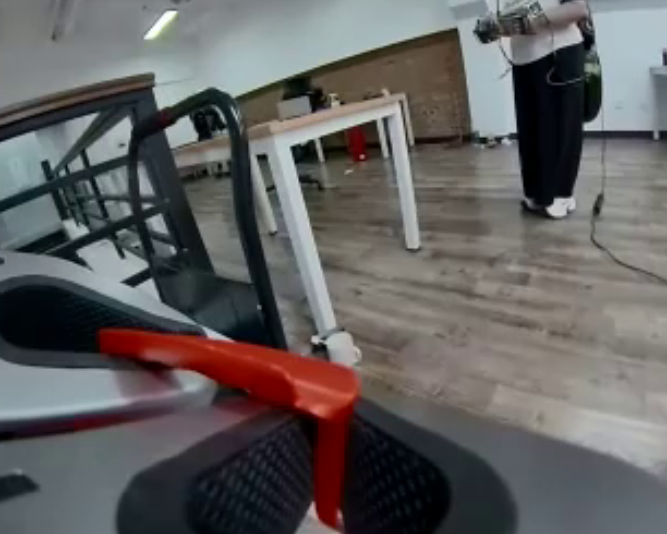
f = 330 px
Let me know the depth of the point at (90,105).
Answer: Approx. 71.6 centimeters.
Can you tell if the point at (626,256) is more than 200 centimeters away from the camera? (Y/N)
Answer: N.
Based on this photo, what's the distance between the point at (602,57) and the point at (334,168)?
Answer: Approx. 334.5 centimeters.
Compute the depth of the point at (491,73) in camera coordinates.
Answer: Approx. 317.6 centimeters.
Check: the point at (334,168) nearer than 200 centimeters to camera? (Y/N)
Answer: N.
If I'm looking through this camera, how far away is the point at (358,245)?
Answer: Approx. 183.3 centimeters.
